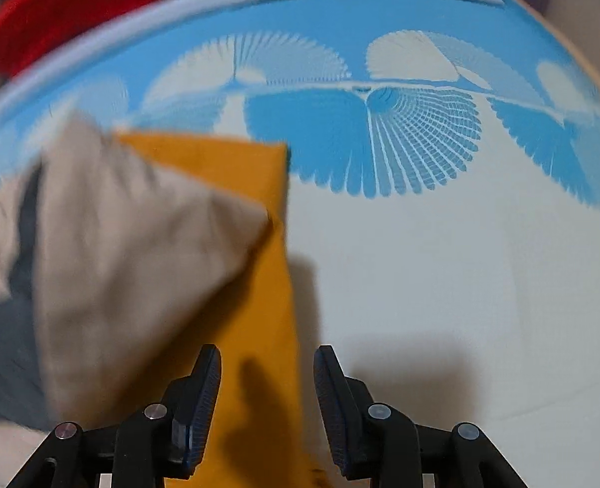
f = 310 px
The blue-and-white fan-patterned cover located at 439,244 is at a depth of 9 inches.
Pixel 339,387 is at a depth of 4 inches.
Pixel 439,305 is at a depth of 8 inches.
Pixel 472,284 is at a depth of 8 inches.
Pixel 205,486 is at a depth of 6 inches.
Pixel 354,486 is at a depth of 6 inches.
